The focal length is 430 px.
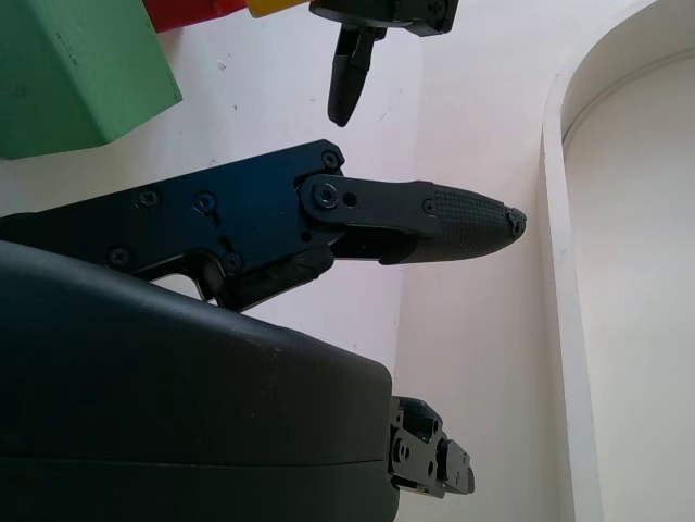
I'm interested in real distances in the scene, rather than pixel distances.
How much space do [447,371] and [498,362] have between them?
103 millimetres

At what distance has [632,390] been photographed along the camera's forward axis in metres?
0.741

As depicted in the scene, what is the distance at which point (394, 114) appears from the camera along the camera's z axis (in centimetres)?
69.4

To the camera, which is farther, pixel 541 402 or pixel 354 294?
pixel 541 402

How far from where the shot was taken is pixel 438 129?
1130 millimetres

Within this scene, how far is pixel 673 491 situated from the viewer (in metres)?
0.668

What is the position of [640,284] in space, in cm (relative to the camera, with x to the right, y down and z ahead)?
(54.6, 4.3, 81.5)

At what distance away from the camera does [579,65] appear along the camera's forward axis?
92.7 centimetres

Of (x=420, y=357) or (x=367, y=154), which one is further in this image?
(x=420, y=357)

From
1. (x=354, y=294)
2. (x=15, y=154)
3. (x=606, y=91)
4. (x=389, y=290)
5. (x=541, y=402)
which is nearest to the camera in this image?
(x=15, y=154)

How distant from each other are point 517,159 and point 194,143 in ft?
3.196

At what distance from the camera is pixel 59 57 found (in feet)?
0.398

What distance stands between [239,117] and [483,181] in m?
0.863

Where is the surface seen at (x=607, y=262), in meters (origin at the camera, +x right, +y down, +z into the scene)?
(0.507, 0.001, 0.857)

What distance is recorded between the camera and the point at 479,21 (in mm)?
1268

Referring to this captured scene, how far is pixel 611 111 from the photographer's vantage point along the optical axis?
102.0cm

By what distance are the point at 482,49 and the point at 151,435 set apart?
1.391 metres

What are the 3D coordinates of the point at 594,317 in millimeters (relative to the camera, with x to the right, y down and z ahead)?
(458, 106, 816)

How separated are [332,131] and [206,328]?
0.408m

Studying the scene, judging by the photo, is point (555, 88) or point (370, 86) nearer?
point (370, 86)

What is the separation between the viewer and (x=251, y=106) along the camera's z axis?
0.297 metres

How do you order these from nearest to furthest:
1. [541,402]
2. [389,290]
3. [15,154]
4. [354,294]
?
[15,154], [354,294], [389,290], [541,402]

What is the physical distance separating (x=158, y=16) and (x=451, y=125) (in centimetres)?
103.3
